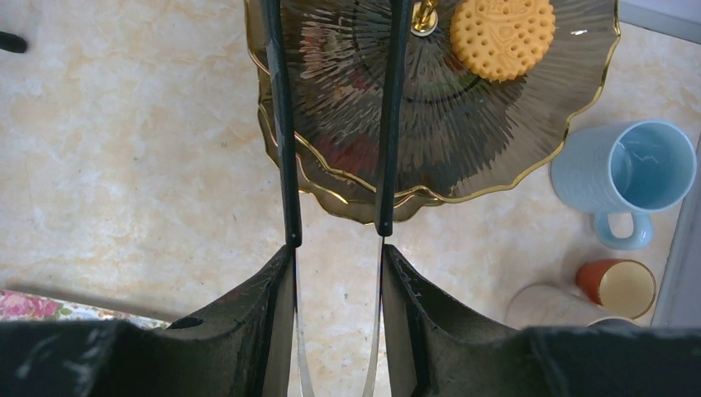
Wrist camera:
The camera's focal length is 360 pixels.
**Working up from the photo's lower edge, would the light-blue cup at x=624, y=165 be met later than the small orange-brown cup at x=617, y=283?**
yes

**Sliding a ruler held flat across the picture from its bottom edge upward, which of the light-blue cup at x=624, y=165 or the small orange-brown cup at x=617, y=283 does the ruler reach first?**
the small orange-brown cup

